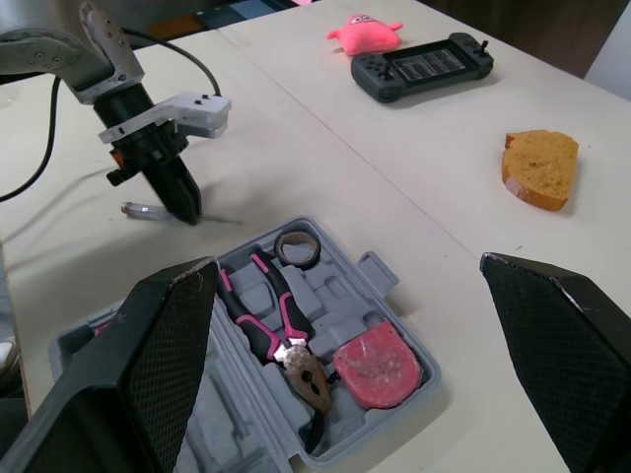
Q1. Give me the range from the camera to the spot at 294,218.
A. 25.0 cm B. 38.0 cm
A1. B

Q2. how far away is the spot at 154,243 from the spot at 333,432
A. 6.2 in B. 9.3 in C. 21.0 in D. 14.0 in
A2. B

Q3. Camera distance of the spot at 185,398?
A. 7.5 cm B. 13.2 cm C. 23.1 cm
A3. A

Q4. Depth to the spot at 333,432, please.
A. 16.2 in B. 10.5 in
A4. B

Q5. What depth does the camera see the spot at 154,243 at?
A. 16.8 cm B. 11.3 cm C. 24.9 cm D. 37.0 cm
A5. D

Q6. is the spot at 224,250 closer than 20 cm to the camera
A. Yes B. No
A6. B

